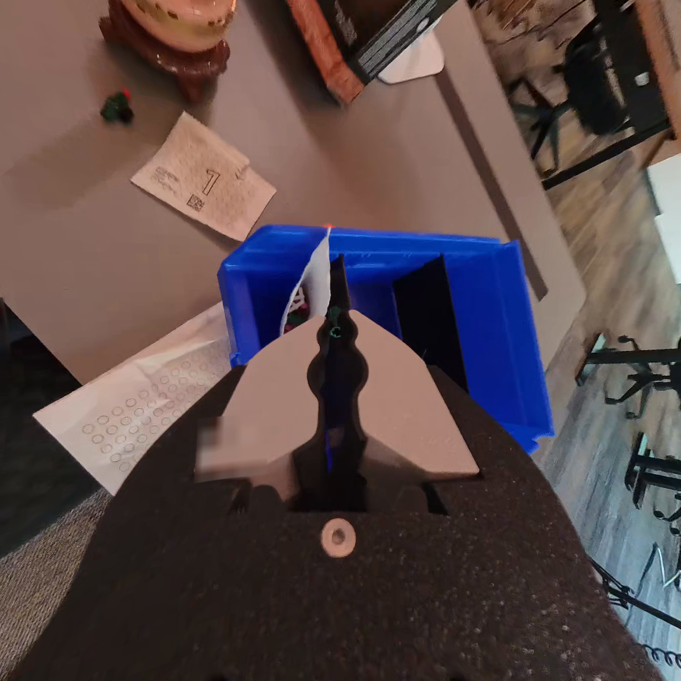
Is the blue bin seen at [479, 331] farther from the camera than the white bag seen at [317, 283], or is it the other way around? blue bin
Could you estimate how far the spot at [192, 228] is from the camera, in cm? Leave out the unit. 24.0
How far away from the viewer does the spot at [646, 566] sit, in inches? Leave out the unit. 87.5
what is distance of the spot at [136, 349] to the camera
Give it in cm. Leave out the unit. 21.2
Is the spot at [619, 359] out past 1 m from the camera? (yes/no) Yes.
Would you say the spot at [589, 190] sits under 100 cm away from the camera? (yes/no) No.
